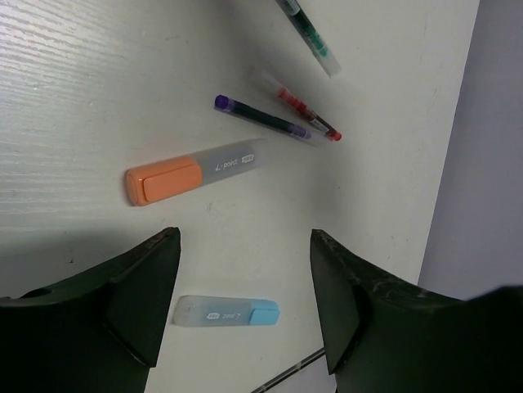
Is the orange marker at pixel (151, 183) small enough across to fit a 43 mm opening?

Yes.

